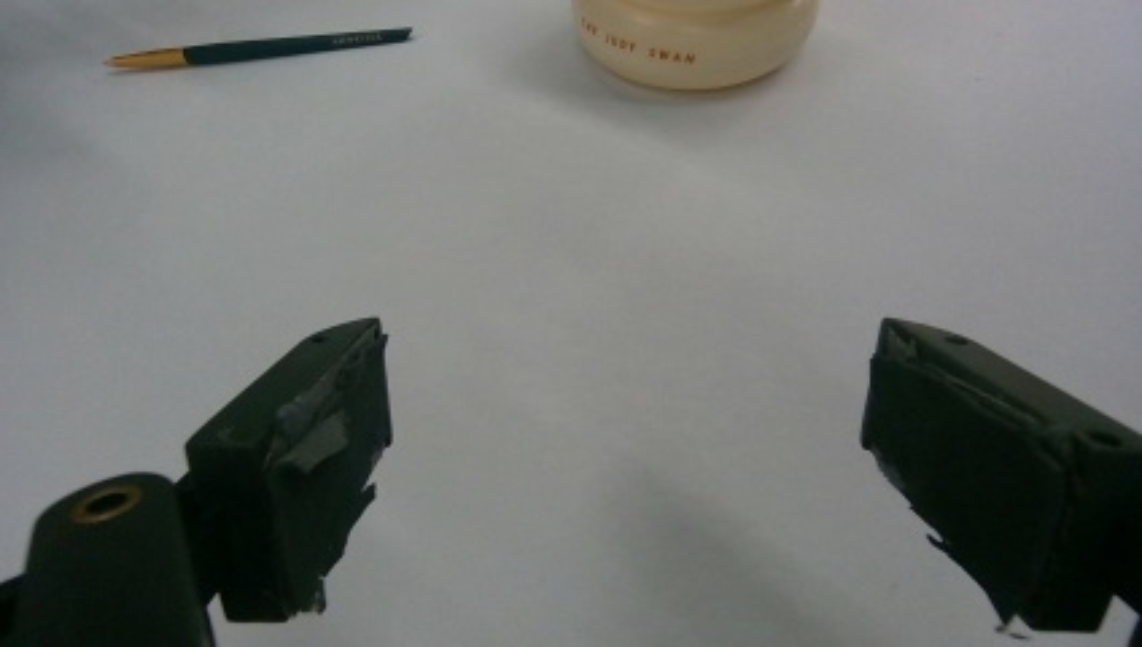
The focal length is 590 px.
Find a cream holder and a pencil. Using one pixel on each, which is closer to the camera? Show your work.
Cream holder: pixel (672, 44), depth ~ 21.9 cm
Pencil: pixel (249, 49), depth ~ 27.9 cm
Comparison: 21.9 < 27.9
Answer: cream holder
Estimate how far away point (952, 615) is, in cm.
12.9
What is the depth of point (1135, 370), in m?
0.158
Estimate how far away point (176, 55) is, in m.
0.276
